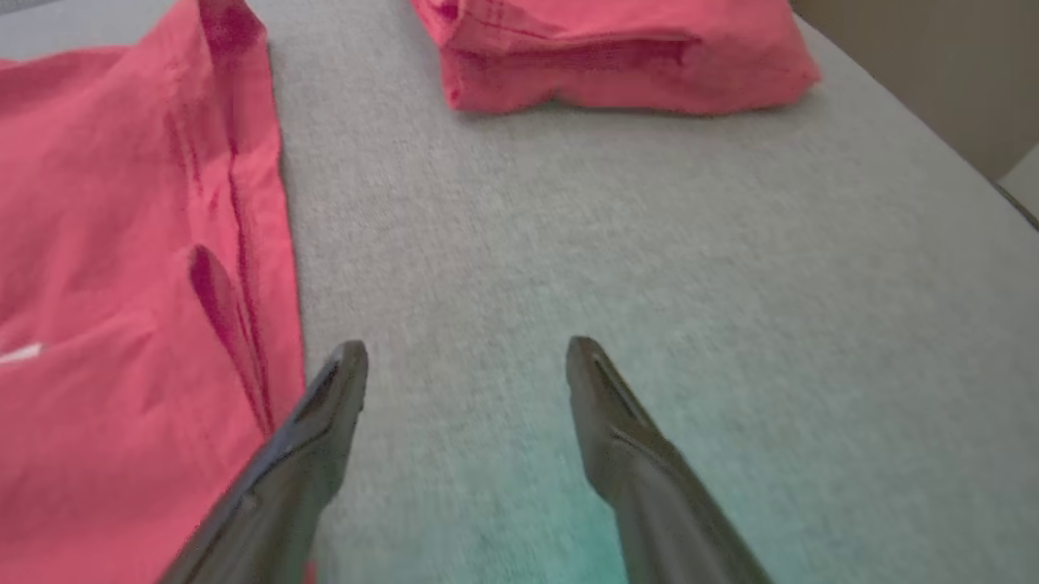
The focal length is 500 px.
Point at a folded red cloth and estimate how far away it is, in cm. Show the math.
Position in the image: (610, 3)
Endpoints: (417, 13), (791, 13)
Span in the image = 791 - 417 = 374 px
Actual span: about 14.4 cm
Distance from the camera = focal length * actual span / span in the image = 500 * 14.4 / 374 = 19.3 cm
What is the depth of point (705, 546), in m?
0.062
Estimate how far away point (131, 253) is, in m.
0.151
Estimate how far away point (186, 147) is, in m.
0.167
